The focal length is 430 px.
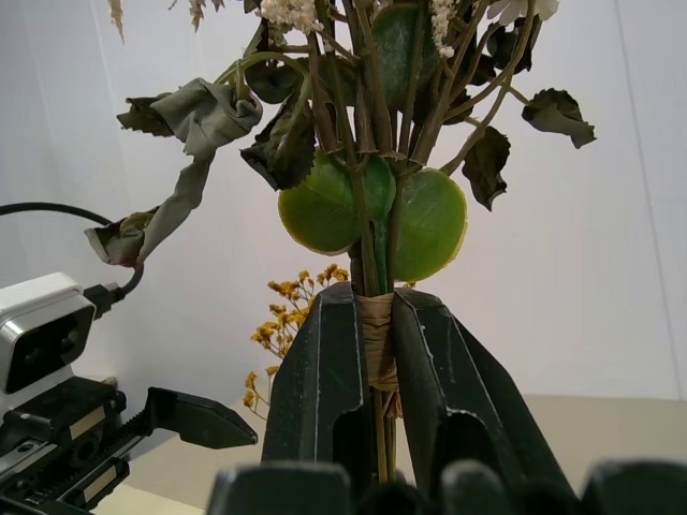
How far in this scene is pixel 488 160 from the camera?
0.411ft

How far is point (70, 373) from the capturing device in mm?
210

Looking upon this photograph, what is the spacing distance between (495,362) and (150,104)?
0.326ft

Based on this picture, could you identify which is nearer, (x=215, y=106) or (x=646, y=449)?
(x=215, y=106)

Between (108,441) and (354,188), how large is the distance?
0.649 ft

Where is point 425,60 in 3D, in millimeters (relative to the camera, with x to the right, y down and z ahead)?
(19, -44, 95)

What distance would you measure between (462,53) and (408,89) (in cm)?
1.5

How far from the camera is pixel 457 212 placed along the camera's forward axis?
0.105m

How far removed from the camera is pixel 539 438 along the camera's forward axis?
0.061 meters

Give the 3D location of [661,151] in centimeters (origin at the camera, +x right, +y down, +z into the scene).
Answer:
(41.6, -13.4, 54.5)

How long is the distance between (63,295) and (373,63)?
0.589 ft

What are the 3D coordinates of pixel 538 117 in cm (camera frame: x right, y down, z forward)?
(6.1, -4.2, 12.9)

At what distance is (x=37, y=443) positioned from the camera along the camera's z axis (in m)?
0.183

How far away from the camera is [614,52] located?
551 mm

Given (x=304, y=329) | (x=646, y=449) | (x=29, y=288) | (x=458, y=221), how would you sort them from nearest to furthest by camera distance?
(x=304, y=329) < (x=458, y=221) < (x=29, y=288) < (x=646, y=449)

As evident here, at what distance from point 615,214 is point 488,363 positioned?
632 millimetres

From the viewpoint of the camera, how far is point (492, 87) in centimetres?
10.8

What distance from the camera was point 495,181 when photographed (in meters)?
0.125

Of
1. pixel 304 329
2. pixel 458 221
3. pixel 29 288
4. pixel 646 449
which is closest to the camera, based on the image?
pixel 304 329

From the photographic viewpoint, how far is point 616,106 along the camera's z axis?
560mm

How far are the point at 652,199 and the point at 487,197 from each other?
572 millimetres

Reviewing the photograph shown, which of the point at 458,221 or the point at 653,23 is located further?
the point at 653,23

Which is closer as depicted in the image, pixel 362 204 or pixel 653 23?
pixel 362 204
